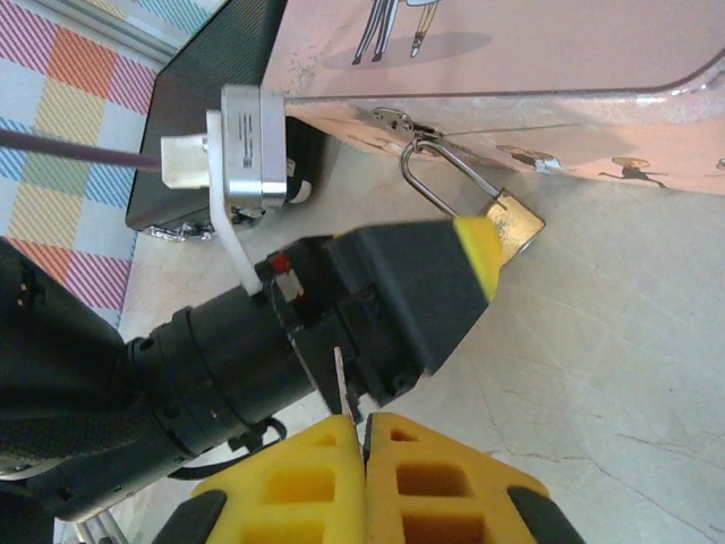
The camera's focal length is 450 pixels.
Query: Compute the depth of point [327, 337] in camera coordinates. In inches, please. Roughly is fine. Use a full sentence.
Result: The camera sees point [327, 337] at a depth of 6 inches.
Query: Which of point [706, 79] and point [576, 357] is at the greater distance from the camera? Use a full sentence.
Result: Between point [706, 79] and point [576, 357], the one lying at greater depth is point [576, 357].
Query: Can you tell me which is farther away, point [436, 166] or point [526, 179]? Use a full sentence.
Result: Comparing point [526, 179] and point [436, 166], the more distant object is point [436, 166].
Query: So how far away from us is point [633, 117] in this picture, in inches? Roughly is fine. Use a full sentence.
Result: In camera coordinates, point [633, 117] has a depth of 5 inches.
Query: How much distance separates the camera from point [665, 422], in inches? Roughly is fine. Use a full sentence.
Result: Along the camera's viewing axis, point [665, 422] is 6 inches out.
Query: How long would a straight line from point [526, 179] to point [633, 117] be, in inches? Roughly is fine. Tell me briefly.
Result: Straight-line distance, point [526, 179] to point [633, 117]: 4 inches.
